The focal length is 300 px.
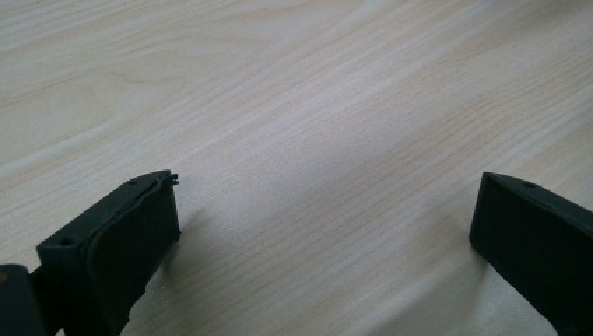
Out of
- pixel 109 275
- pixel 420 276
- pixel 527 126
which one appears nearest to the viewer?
pixel 109 275

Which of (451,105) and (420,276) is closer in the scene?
(420,276)

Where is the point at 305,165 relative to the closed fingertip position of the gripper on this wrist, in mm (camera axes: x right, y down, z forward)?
(-6, -8, -5)

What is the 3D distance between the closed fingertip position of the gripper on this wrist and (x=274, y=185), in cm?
1.9

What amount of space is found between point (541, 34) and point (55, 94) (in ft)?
0.695

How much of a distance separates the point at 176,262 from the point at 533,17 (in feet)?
0.604

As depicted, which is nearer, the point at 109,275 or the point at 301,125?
the point at 109,275

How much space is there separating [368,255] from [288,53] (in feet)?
0.292

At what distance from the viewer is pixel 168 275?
94 mm

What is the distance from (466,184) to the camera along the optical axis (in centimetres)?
10.6

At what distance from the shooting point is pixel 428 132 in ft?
0.375

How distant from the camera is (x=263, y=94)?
0.402ft

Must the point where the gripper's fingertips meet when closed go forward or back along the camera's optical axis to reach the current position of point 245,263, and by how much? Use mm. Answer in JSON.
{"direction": "back", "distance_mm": 19}

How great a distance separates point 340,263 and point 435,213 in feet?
0.120

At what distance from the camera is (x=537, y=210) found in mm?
67

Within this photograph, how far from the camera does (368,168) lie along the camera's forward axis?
108 mm

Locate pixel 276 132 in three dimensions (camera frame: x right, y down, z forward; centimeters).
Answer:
(-0.8, -1.4, 11.5)

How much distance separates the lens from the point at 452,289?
91 millimetres

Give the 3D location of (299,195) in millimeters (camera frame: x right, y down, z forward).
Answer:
(1, 9, 104)

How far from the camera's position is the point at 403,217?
101mm

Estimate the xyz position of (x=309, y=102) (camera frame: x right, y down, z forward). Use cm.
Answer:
(0.5, -2.6, 12.1)

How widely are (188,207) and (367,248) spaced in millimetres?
61

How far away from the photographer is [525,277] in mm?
71

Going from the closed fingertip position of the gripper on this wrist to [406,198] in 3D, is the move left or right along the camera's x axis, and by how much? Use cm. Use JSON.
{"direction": "right", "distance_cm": 2.8}

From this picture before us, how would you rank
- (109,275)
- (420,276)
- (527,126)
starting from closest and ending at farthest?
(109,275) < (420,276) < (527,126)

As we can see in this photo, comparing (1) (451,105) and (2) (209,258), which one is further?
(1) (451,105)
